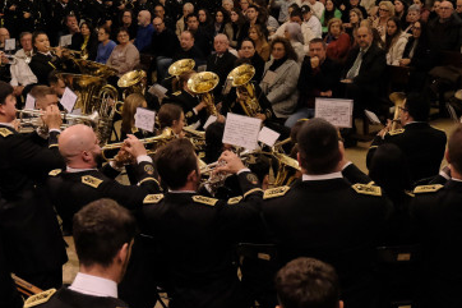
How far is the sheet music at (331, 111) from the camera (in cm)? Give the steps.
Opposite edges: (314, 112), (353, 112)
Actual size ≈ 30.3 cm
Apparent size = 353 - 314 = 39 px
Focal length ≈ 740 px
Depth = focal length * actual size / apparent size = 740 * 30.3 / 39 = 574.9 cm
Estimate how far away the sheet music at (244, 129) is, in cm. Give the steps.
Opposite edges: (223, 128), (259, 135)
Actual size ≈ 23.0 cm
Apparent size = sqrt((259 - 223)^2 + (135 - 128)^2) = 37 px
Depth = focal length * actual size / apparent size = 740 * 23.0 / 37 = 460.0 cm
